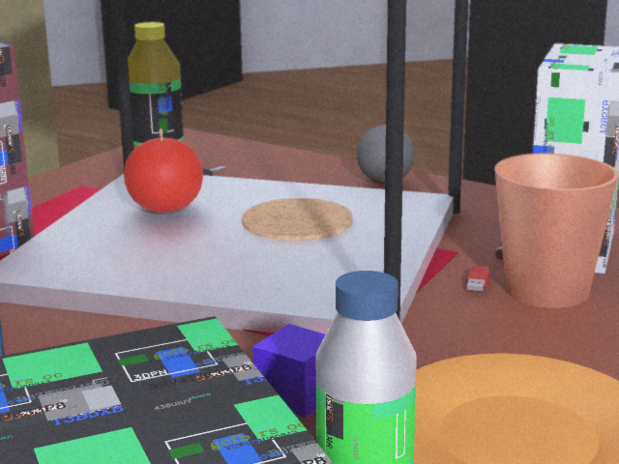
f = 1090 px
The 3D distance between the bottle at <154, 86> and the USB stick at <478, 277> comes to 45.2 centimeters.
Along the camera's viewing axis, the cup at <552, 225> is 76.5 centimeters out.
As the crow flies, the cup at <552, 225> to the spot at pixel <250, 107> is 303.1 centimeters.
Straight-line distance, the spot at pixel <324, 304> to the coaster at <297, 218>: 16.6 centimeters.
